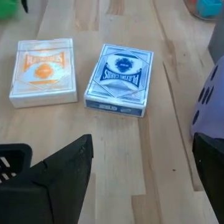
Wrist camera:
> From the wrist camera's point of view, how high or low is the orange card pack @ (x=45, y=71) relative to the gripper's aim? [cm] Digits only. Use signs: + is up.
+1.8
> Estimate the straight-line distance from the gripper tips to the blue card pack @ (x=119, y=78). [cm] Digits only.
13.5
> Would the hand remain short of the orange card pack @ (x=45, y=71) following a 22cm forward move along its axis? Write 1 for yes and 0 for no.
0
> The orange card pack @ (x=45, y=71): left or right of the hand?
left
